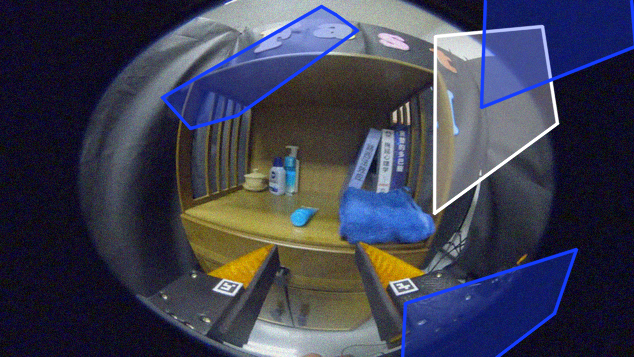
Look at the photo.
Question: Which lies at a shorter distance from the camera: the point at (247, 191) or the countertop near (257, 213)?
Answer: countertop near (257, 213)

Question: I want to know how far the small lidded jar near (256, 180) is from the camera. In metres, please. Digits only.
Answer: 0.523

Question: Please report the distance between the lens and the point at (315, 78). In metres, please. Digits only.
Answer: 0.315

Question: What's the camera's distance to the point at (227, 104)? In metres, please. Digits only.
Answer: 0.421

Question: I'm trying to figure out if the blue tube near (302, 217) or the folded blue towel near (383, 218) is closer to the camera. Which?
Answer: folded blue towel

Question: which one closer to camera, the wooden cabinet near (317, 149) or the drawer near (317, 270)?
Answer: drawer

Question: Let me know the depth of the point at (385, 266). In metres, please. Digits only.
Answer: 0.097

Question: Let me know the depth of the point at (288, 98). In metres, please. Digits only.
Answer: 0.463

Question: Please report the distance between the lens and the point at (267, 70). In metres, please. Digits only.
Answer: 0.256

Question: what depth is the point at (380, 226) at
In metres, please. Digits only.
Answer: 0.231

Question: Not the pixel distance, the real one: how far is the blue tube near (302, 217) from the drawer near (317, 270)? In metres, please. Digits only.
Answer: 0.121

